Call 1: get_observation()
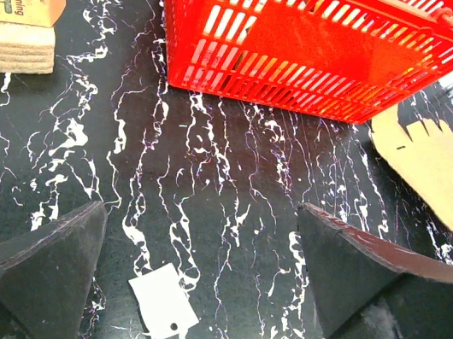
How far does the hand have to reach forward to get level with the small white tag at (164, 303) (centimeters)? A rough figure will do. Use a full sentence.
The axial distance from the jaws to the small white tag at (164, 303) is 3 centimetres.
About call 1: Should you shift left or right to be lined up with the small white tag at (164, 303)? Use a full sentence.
To grasp the small white tag at (164, 303), the jaws have to slide left.
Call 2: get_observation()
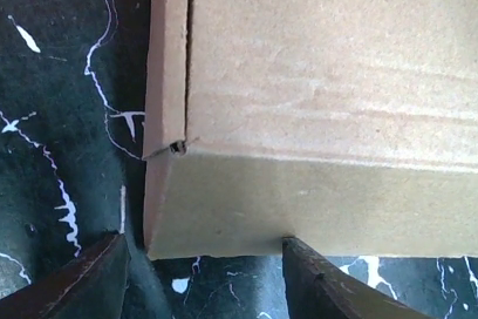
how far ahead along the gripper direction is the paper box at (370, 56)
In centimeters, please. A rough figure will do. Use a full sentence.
For the fingertips to be even with the paper box at (370, 56), the arm must advance 2 centimetres.
